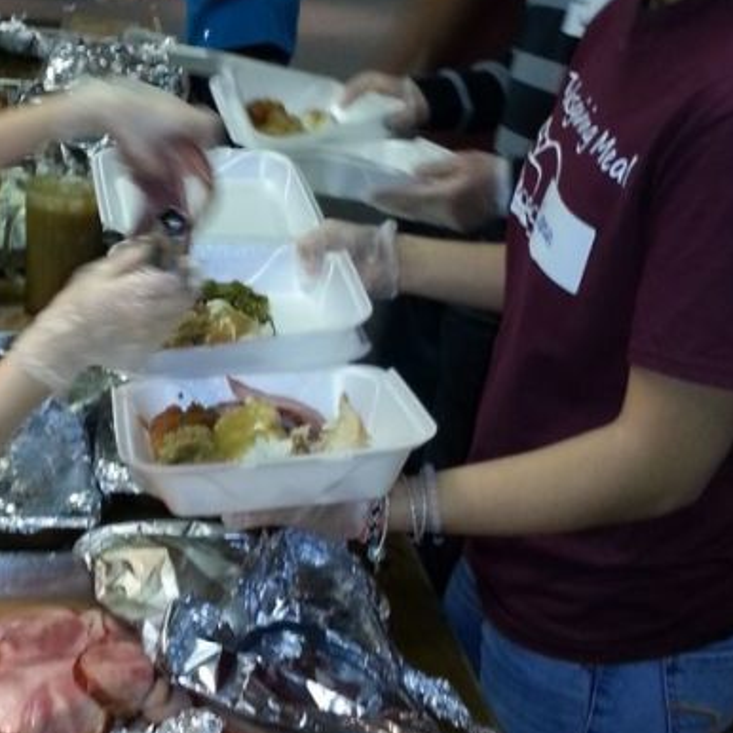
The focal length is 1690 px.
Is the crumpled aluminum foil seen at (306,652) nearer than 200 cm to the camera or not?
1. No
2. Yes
2.
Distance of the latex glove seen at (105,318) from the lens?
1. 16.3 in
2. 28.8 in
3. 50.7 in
3.
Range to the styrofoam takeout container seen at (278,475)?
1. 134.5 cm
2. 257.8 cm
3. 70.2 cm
1.
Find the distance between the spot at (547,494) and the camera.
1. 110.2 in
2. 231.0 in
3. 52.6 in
3.
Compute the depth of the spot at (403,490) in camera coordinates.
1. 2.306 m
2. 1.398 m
2.
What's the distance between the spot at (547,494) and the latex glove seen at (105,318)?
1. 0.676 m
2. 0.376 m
2.
